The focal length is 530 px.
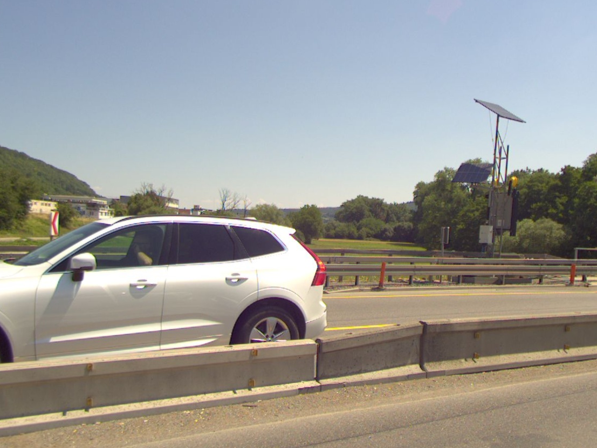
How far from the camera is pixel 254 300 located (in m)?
5.62

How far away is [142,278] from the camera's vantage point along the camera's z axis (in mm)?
5075

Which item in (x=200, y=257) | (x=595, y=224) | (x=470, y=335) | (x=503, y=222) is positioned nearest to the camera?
(x=200, y=257)

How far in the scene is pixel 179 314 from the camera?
5.22 m

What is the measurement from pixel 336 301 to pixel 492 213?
14.9 metres

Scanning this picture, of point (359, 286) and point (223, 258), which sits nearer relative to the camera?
point (223, 258)

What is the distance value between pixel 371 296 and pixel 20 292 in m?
8.79

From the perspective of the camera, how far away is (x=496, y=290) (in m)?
14.9

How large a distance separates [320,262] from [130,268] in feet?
7.02

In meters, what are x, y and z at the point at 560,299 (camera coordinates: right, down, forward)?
(6.49, 1.79, 12.99)

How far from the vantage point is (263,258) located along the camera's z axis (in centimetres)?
586

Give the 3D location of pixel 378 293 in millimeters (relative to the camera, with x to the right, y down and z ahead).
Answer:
(1978, 1659, 12986)

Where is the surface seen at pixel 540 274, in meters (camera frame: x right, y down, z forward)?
(9.33, 1.88, 20.26)

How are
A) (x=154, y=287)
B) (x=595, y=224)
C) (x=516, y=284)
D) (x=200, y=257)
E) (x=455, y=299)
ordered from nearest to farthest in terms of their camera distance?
(x=154, y=287), (x=200, y=257), (x=455, y=299), (x=516, y=284), (x=595, y=224)

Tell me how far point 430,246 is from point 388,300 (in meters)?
7.61

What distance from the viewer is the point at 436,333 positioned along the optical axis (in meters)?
5.72

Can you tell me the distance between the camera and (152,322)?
5.08 meters

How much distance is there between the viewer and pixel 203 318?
5327 millimetres

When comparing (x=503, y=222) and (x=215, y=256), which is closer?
(x=215, y=256)

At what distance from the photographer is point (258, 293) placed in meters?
5.61

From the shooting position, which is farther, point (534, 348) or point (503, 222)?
point (503, 222)

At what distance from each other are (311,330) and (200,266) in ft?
4.85

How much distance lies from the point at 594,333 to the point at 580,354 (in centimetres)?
50
